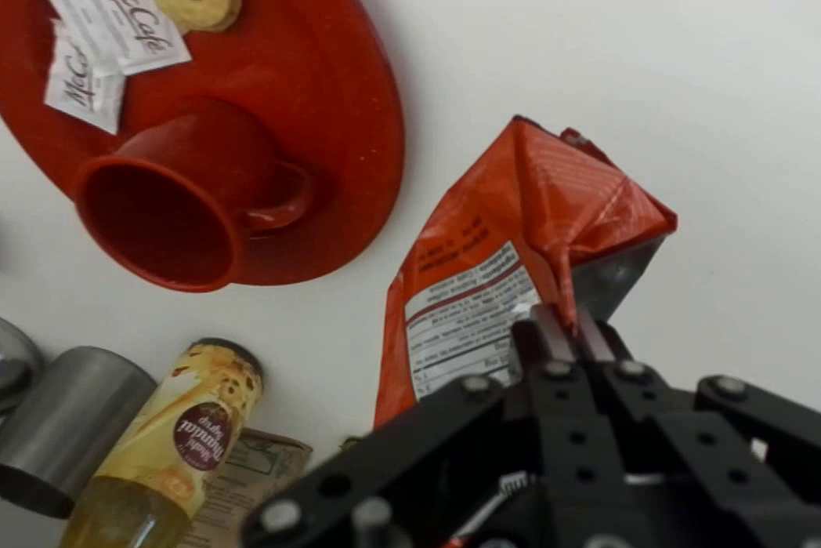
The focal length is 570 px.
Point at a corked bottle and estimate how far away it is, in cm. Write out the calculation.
Pixel: (146, 492)
Opposite edges: (120, 439), (205, 490)
Size in the image = sqrt((205 - 120)**2 + (490 - 439)**2) = 99 px
Physical size ~ 7.3 cm
Distance from the camera = focal length * physical size / size in the image = 570 * 7.3 / 99 = 42.0 cm
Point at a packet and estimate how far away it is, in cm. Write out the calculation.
Pixel: (83, 83)
Opposite edges: (49, 72), (124, 81)
Size in the image = sqrt((124 - 49)**2 + (81 - 72)**2) = 76 px
Physical size ~ 4.5 cm
Distance from the camera = focal length * physical size / size in the image = 570 * 4.5 / 76 = 33.8 cm
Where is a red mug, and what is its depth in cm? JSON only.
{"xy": [194, 186], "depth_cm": 28.2}
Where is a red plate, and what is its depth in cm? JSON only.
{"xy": [295, 63], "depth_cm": 31.7}
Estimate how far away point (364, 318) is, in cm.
45.2
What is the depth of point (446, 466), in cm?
11.4
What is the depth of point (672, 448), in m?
0.097
